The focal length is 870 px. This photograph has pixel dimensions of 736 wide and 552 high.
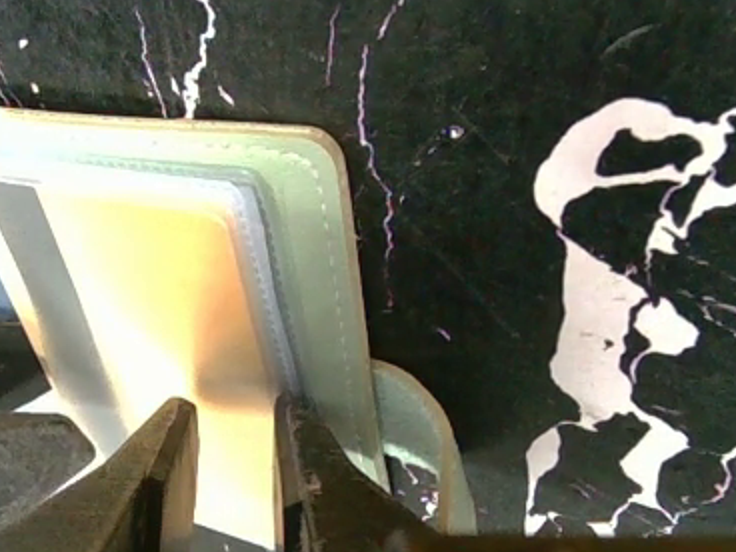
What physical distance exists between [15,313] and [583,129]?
0.389ft

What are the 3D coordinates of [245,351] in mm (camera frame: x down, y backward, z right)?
(12, -141, -20)

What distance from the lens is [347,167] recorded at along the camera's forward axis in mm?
118

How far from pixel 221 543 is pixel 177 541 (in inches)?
2.76

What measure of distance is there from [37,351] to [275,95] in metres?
0.085

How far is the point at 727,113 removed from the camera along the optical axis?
9.3 cm

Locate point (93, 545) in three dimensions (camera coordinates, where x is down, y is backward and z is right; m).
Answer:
(0.025, -0.078, -0.026)

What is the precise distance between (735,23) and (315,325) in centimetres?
7.0

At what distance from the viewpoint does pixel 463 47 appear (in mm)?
101

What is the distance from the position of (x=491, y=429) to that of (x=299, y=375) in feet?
0.103

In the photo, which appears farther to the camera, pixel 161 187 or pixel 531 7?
pixel 161 187

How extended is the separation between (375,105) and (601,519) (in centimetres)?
7.5

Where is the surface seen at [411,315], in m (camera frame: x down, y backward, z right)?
(0.006, -0.130, 0.006)

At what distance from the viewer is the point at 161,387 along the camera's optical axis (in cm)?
15.8

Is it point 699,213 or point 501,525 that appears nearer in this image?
point 699,213

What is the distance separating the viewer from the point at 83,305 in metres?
0.152

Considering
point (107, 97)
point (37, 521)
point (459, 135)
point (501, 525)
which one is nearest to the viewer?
point (37, 521)

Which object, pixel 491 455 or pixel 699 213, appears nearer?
pixel 699 213

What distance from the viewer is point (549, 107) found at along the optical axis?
0.331 ft

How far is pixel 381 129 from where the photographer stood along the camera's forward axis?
0.112 m

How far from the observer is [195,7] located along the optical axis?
113 millimetres

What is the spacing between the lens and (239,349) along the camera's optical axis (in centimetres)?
14.2

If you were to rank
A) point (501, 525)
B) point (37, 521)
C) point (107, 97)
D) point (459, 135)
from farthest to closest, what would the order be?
1. point (501, 525)
2. point (107, 97)
3. point (459, 135)
4. point (37, 521)
